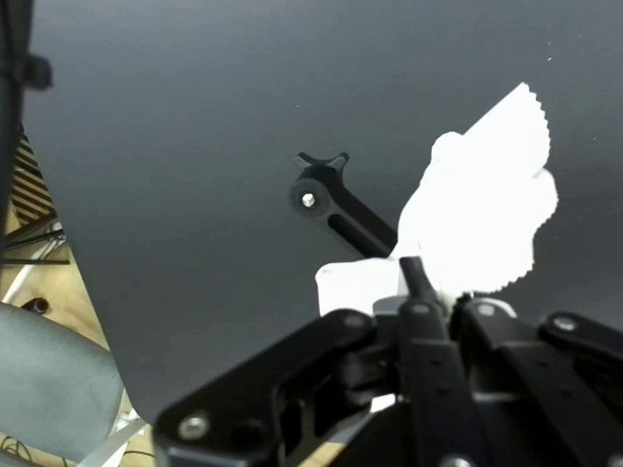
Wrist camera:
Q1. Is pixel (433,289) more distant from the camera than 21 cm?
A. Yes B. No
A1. B. No

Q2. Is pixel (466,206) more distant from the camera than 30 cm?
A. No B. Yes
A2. A. No

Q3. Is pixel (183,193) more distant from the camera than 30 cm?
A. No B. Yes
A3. B. Yes

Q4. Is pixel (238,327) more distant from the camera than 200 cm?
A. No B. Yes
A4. A. No

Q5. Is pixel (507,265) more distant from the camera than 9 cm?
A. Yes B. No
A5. A. Yes

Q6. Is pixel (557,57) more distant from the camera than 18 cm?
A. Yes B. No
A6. A. Yes

